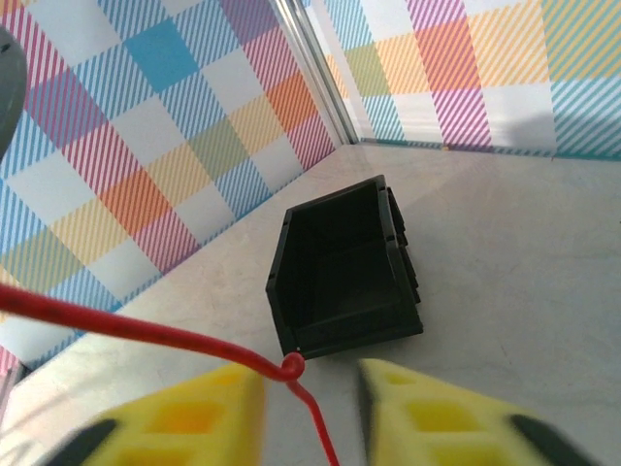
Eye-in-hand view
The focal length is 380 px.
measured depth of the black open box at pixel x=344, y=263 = 45.0 cm
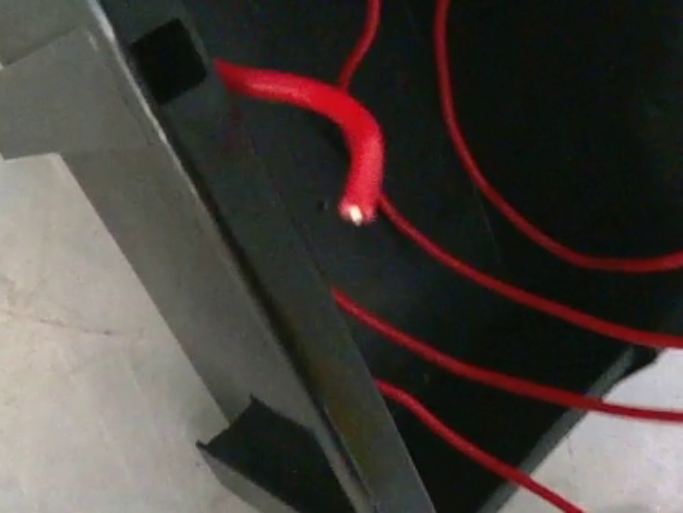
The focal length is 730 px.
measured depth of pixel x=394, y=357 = 20.3 cm
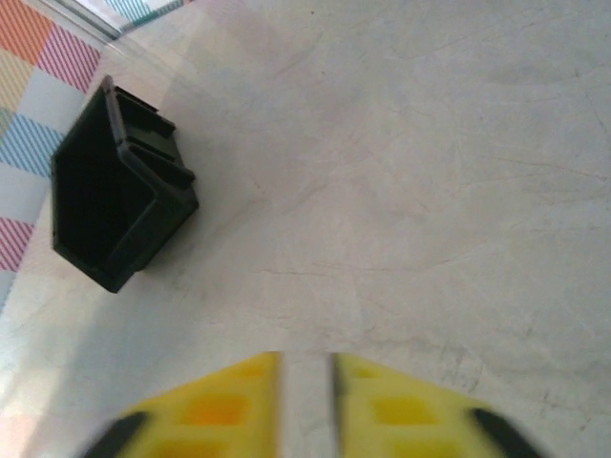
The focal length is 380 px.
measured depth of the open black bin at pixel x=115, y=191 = 44.3 cm
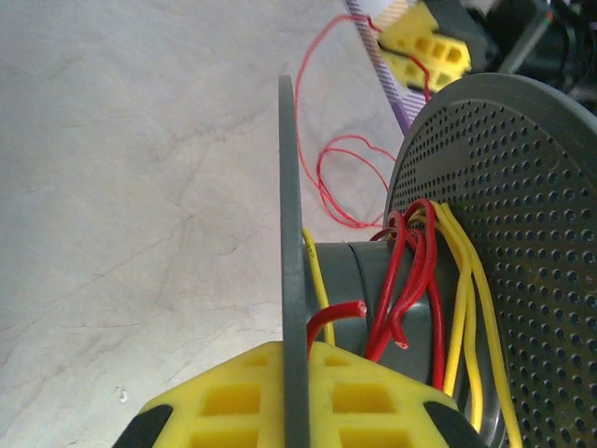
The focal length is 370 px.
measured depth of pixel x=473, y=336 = 11.5 cm
